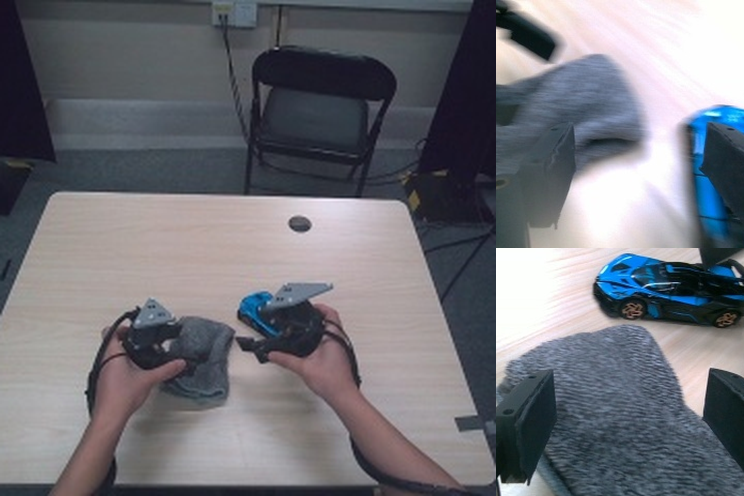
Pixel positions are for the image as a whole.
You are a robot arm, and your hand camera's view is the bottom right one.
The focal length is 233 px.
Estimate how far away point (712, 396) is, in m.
0.09
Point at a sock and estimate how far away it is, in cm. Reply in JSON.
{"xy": [621, 401], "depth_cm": 13.4}
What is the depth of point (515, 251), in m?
0.24
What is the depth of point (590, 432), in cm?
12.8
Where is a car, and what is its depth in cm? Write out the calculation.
Location: (674, 289)
Edges: (676, 321), (679, 262)
Apparent size = sqrt((679 - 676)^2 + (321 - 262)^2) = 59 px
True size: about 5.3 cm
Distance from the camera = focal length * true size / apparent size = 233 * 5.3 / 59 = 20.9 cm
